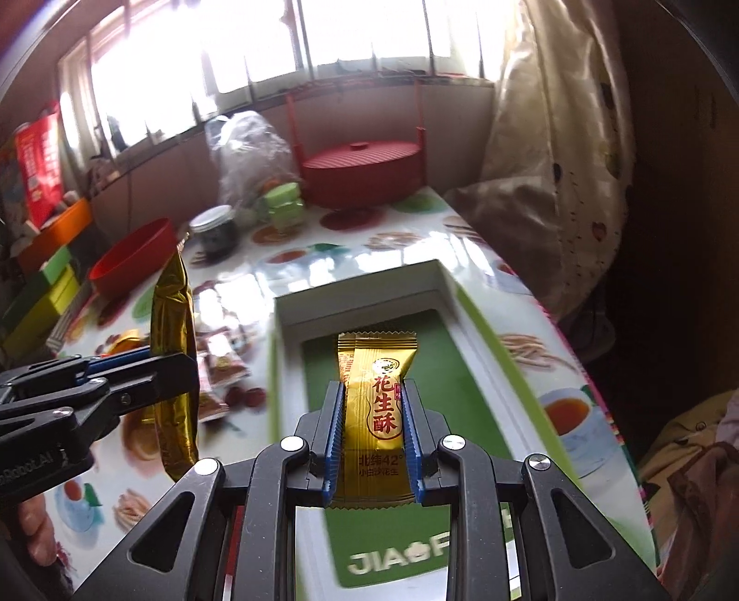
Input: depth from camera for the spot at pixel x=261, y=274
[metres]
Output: About 0.331 metres.
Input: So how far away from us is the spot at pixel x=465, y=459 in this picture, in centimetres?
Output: About 6.9 centimetres.
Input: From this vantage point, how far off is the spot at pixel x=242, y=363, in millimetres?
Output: About 214 millimetres.
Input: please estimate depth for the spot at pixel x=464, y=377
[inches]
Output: About 7.5 inches.
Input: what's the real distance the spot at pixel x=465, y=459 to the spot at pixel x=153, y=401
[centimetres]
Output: About 11.4 centimetres.
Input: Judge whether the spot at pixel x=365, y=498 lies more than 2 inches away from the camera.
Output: Yes.
